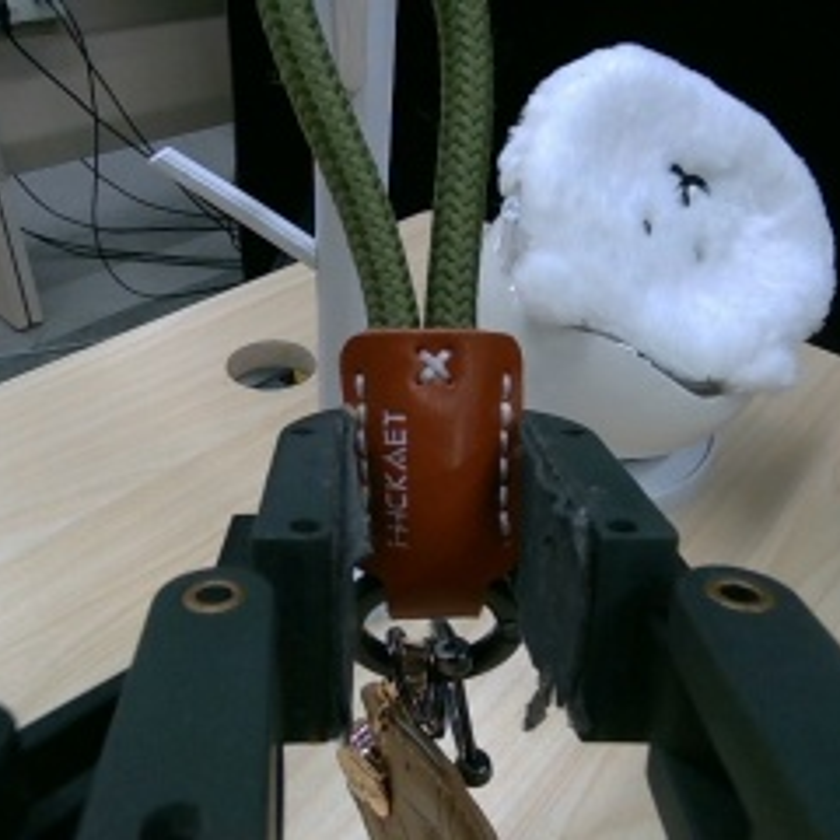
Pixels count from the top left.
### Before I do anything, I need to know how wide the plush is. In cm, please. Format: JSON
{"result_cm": 14.4}

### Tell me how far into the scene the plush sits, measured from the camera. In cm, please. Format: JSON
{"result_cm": 29.7}

